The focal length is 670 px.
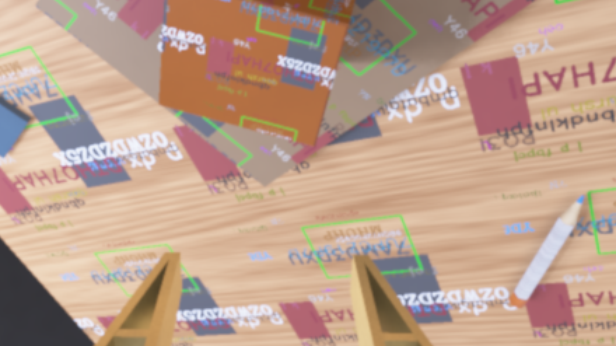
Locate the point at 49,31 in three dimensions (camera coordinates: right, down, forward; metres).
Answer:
(-0.151, -0.083, 0.379)

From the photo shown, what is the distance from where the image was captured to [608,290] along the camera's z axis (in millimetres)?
445

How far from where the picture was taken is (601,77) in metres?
0.341

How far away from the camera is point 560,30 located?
0.327 metres

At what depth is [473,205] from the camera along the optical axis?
414mm

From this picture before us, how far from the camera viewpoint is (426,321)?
0.501 meters

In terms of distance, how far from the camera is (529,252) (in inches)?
17.08

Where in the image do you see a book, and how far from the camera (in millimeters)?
(401,4), 305 millimeters

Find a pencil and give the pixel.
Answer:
[546, 255]

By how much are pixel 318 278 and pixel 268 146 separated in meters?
0.147

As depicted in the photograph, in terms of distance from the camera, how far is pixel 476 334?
50.0 cm

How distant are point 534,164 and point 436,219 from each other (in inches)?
2.83

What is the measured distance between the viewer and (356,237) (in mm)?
453

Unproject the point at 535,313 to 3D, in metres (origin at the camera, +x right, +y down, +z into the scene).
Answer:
(0.156, 0.096, 0.472)

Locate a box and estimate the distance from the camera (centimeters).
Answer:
(256, 25), 24.9 centimeters
